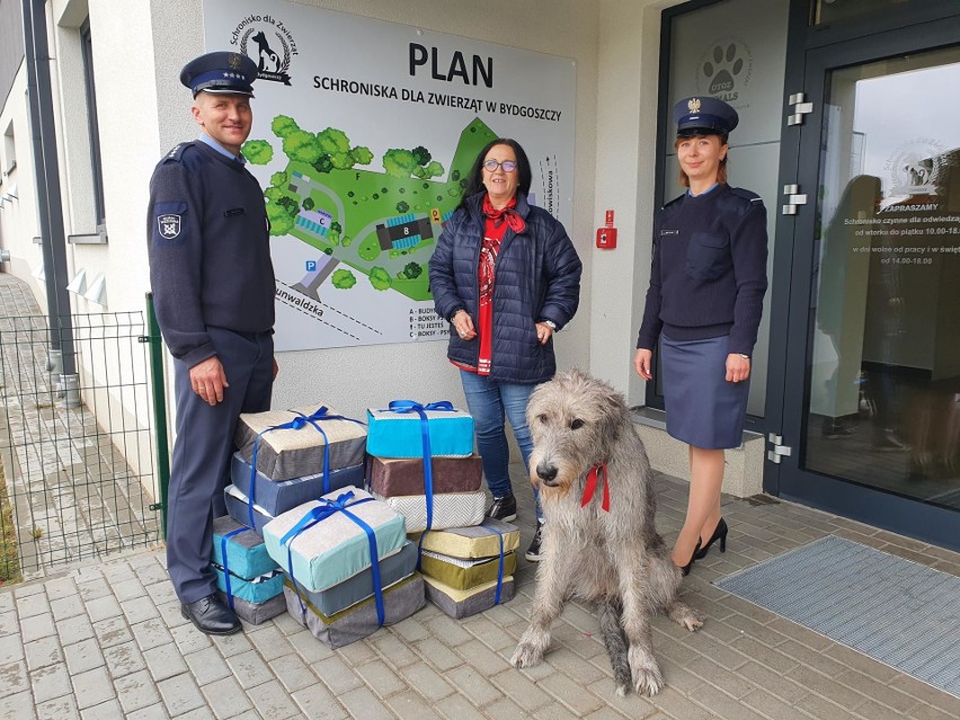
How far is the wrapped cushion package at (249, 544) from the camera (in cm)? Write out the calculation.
Opposite edges: (213, 531), (278, 568)
Real size ≈ 32.4 cm
Apparent size = √((278 - 213)² + (568 - 531)²) = 75 px
Focal length ≈ 710 px
Depth = focal length × real size / apparent size = 710 × 32.4 / 75 = 306.7 cm
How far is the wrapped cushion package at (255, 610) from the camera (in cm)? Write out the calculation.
Opposite edges: (235, 612), (286, 607)
Real size ≈ 23.0 cm
Apparent size = √((286 - 235)² + (612 - 607)²) = 51 px
Depth = focal length × real size / apparent size = 710 × 23.0 / 51 = 320.2 cm
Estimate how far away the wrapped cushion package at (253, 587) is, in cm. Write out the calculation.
Opposite edges: (217, 582), (283, 589)
Real size ≈ 28.9 cm
Apparent size = √((283 - 217)² + (589 - 582)²) = 66 px
Depth = focal length × real size / apparent size = 710 × 28.9 / 66 = 310.9 cm
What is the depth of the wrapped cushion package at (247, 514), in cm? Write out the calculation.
Opposite edges: (225, 488), (268, 523)
Real size ≈ 25.6 cm
Apparent size = √((268 - 225)² + (523 - 488)²) = 55 px
Depth = focal length × real size / apparent size = 710 × 25.6 / 55 = 330.5 cm
